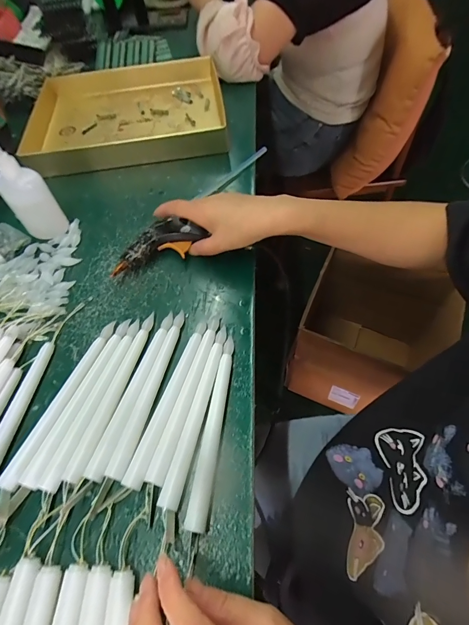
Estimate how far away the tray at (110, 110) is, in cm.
56.6
